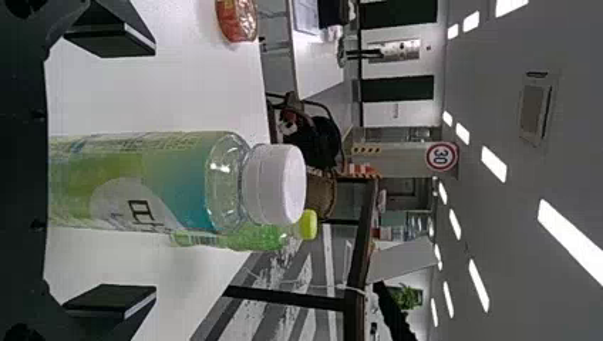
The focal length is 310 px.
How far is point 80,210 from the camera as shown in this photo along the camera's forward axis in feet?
0.507

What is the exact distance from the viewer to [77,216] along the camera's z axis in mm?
158
